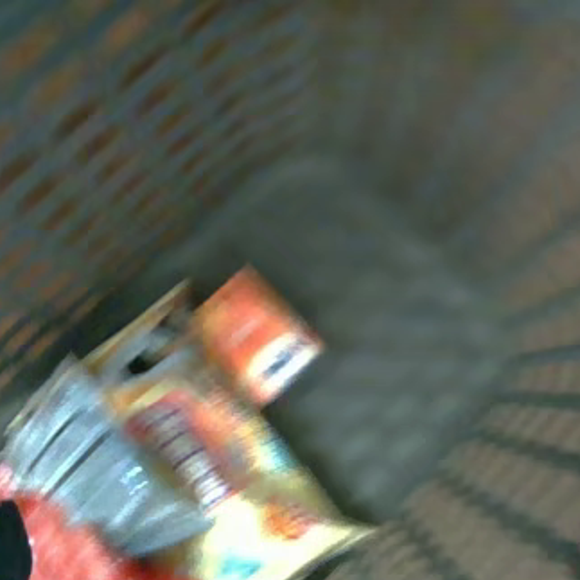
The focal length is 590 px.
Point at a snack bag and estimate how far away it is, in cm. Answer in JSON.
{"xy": [259, 342], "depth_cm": 37.1}
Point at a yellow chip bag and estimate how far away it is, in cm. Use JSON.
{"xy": [279, 530], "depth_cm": 33.7}
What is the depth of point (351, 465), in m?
0.387
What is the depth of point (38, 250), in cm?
29.9
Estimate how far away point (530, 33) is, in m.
0.217
